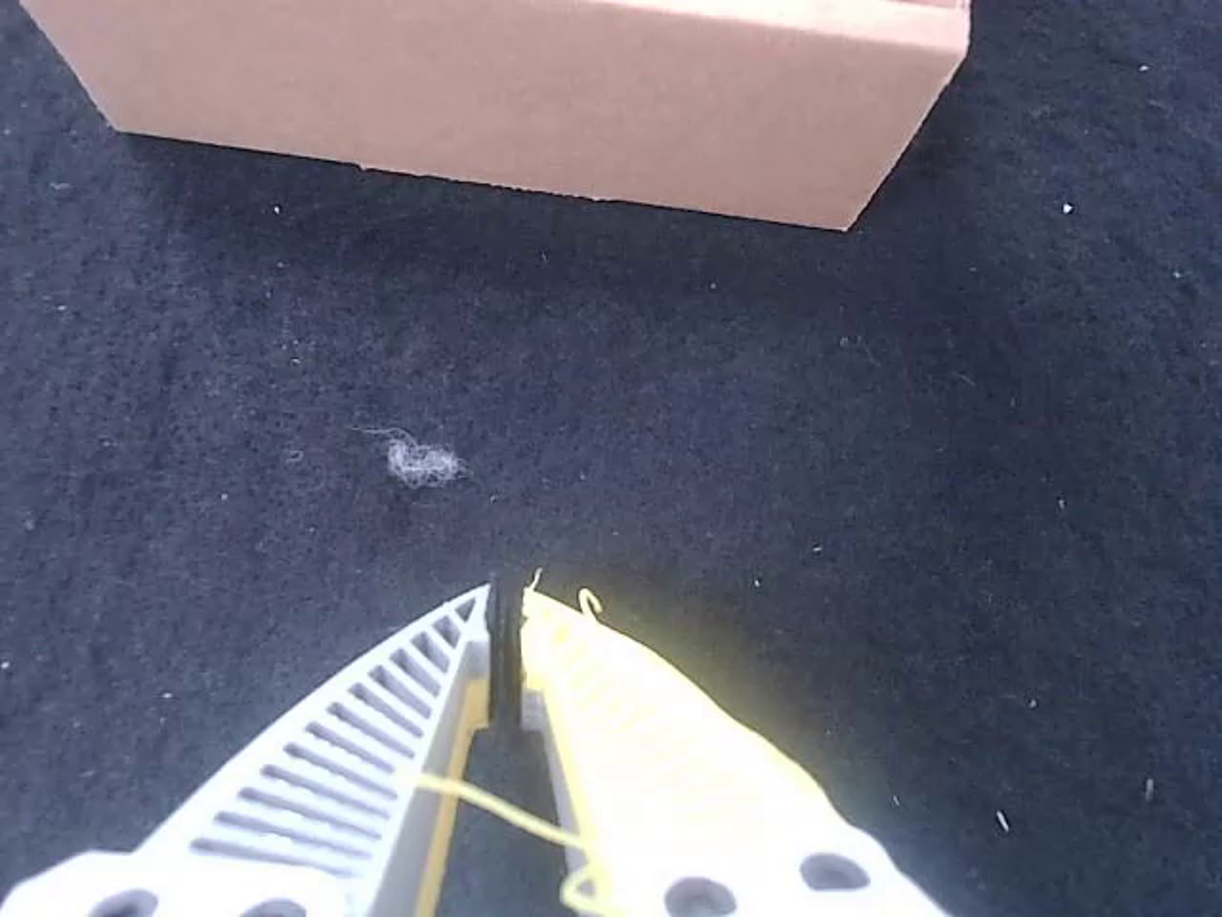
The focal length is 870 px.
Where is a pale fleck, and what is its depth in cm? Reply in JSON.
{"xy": [424, 461], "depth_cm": 17.9}
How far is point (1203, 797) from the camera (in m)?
0.17
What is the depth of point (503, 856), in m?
0.14
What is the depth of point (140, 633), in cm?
16.7
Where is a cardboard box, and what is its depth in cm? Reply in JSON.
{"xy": [518, 98], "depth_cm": 17.1}
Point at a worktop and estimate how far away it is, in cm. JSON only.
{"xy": [955, 480], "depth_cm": 18.1}
